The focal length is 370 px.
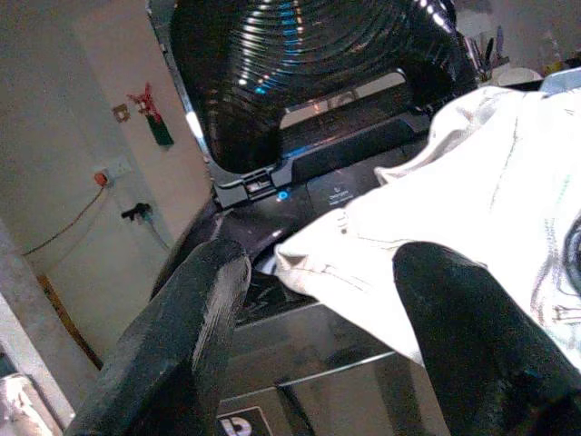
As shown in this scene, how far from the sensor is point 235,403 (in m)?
0.26

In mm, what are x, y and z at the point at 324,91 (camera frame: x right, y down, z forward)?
(50, -197, 575)

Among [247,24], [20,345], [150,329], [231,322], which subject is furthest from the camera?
[247,24]

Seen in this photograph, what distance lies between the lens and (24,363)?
0.22 meters

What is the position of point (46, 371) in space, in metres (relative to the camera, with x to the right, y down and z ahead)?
(-0.150, 0.094, 0.224)

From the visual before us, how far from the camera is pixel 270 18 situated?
534 millimetres

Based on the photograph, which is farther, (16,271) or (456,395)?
(16,271)

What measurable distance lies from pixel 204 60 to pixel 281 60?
11.7 centimetres

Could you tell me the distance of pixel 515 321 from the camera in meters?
0.07

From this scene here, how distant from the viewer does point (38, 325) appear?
229 mm

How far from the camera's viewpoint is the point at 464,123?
28.3 centimetres

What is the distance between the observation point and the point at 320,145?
59.7 cm

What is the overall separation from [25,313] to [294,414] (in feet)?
0.61

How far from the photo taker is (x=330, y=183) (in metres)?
0.60

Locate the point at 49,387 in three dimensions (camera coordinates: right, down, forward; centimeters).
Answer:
(-14.8, 10.4, 22.5)

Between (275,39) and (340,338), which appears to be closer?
(340,338)

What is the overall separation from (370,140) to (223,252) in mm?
541

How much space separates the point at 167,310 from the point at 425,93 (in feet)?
1.99

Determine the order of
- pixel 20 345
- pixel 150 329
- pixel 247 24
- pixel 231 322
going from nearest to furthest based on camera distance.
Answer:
pixel 150 329 → pixel 231 322 → pixel 20 345 → pixel 247 24

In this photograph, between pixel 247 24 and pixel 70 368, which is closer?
pixel 70 368

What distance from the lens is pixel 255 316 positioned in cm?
24.7
